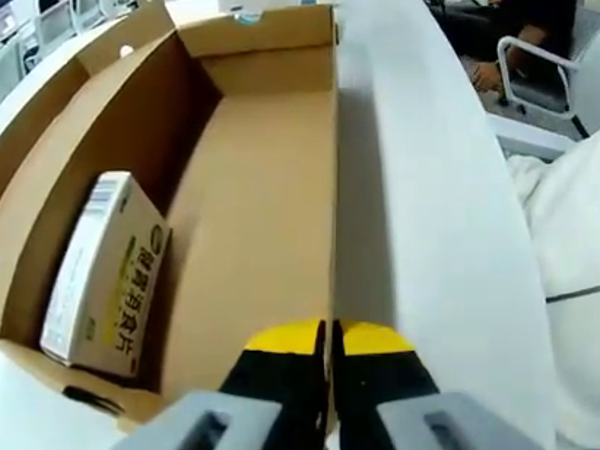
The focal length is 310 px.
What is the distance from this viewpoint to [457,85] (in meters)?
0.28

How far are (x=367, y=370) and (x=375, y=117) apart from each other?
239 millimetres

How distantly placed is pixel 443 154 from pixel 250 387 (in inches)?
9.12

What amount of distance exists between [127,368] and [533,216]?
33.4 cm

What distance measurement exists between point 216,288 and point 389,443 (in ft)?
0.53

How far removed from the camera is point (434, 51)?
32.7cm

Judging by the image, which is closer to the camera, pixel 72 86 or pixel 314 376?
pixel 314 376

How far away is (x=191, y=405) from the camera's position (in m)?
0.06

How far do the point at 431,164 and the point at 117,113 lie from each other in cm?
24.5

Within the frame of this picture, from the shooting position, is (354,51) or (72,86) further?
(354,51)

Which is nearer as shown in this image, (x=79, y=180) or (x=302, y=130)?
(x=79, y=180)

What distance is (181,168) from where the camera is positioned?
0.26m

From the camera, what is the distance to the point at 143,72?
0.668 feet

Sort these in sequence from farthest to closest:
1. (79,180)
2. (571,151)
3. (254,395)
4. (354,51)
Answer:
1. (354,51)
2. (571,151)
3. (79,180)
4. (254,395)

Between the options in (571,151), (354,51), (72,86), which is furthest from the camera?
(354,51)

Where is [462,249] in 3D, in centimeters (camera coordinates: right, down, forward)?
(10.9, 1.9, 18.8)

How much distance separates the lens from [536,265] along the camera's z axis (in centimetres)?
17.0

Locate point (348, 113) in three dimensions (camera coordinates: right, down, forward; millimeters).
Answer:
(45, -105, 273)

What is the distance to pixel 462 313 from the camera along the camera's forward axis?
0.543 feet

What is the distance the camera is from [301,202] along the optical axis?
0.22 metres

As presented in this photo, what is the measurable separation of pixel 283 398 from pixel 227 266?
5.58 inches

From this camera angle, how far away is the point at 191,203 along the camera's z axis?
233mm

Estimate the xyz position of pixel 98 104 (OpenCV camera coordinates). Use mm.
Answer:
(-151, -82, 179)
